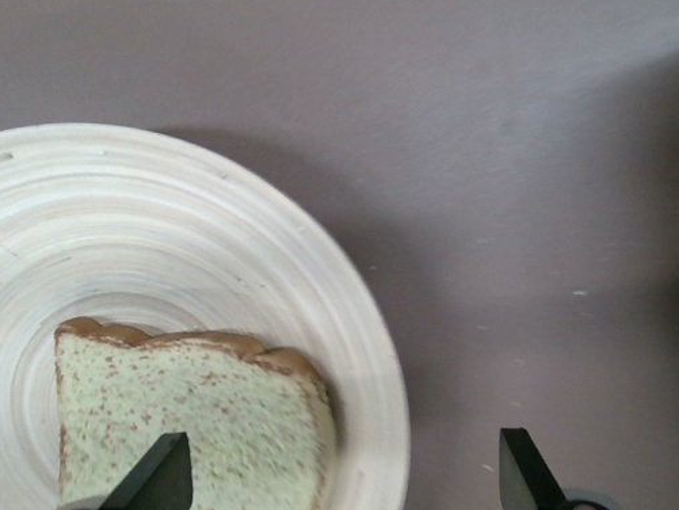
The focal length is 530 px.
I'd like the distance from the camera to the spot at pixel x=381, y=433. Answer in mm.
250 millimeters
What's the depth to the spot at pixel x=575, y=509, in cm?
10.3 centimeters
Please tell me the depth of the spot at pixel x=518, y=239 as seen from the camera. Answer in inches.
10.6 inches
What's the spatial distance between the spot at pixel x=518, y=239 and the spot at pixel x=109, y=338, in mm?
215 millimeters
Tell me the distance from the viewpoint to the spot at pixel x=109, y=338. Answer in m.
0.272 meters
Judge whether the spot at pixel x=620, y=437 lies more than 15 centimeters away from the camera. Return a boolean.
true
